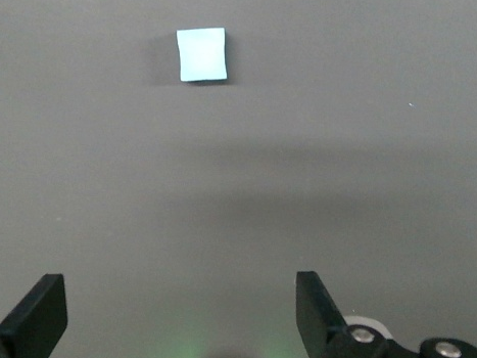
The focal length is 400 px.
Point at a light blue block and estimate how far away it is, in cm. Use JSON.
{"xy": [200, 44], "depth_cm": 48.2}
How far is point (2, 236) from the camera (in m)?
0.614
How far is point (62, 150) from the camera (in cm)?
57.7
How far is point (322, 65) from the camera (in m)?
0.548
